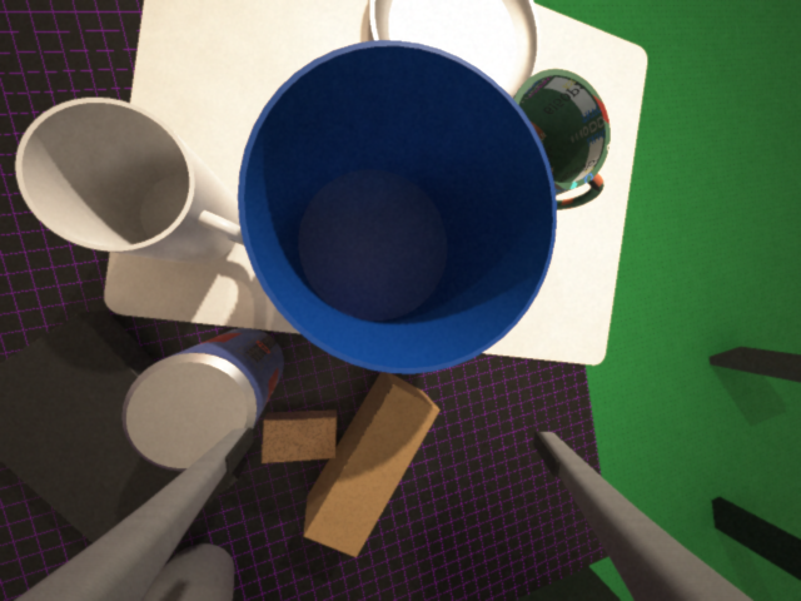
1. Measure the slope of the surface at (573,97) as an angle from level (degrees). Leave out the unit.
90
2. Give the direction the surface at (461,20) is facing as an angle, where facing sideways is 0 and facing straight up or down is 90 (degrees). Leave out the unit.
90
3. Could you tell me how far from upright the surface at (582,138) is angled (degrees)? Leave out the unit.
1
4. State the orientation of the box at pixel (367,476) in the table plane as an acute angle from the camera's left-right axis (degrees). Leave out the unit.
58
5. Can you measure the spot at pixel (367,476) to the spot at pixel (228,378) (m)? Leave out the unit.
0.156
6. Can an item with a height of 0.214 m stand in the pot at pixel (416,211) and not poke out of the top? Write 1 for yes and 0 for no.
0
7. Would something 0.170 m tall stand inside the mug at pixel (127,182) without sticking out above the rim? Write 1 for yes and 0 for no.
0
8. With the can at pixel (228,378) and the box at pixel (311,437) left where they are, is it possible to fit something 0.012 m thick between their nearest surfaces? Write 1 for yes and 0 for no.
1
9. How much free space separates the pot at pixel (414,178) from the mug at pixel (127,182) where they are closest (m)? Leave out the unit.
0.008
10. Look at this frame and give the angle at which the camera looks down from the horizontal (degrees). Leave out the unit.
77
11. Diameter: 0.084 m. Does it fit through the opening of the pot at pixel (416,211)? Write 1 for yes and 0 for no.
1
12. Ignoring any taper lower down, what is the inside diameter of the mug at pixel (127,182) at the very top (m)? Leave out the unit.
0.077
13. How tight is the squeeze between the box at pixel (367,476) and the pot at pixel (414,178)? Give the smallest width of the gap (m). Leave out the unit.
0.040
